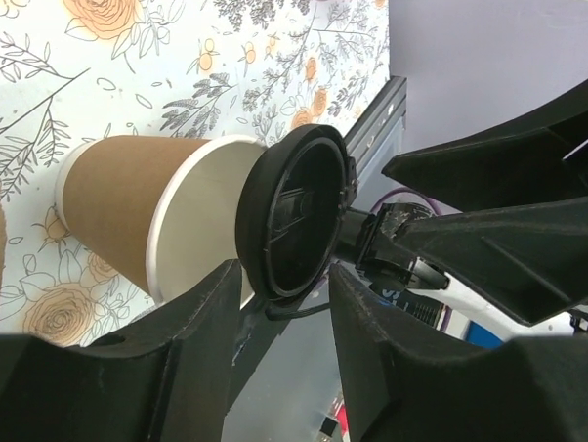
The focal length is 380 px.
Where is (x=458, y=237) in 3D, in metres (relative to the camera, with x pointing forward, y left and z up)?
(0.162, -0.069, -0.007)

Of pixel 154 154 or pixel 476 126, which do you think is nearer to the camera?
pixel 154 154

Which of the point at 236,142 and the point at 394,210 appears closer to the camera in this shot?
the point at 236,142

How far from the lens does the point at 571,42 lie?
45.2cm

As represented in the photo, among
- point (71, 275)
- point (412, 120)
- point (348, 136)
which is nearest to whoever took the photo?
point (71, 275)

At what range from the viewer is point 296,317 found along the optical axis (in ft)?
1.50

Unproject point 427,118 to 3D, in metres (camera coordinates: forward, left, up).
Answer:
(0.621, -0.215, 0.165)

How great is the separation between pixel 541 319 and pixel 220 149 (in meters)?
0.17

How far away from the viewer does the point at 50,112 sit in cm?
17.8

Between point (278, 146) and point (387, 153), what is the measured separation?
491mm

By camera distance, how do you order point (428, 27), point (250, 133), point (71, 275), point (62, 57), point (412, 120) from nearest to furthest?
1. point (62, 57)
2. point (71, 275)
3. point (250, 133)
4. point (428, 27)
5. point (412, 120)

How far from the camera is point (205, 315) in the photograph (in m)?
0.09

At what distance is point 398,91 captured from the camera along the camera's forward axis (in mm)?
589

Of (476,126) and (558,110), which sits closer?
(558,110)

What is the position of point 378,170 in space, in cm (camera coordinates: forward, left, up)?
(60.6, -13.3, 7.9)

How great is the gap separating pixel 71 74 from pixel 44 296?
114 millimetres

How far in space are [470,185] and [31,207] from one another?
8.82 inches

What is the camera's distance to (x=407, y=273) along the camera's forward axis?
370 mm

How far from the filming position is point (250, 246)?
0.15 meters

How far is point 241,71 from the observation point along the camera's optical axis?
284 mm

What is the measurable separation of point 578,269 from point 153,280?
176 mm

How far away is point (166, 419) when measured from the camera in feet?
0.20

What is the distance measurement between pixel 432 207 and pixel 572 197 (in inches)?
8.08
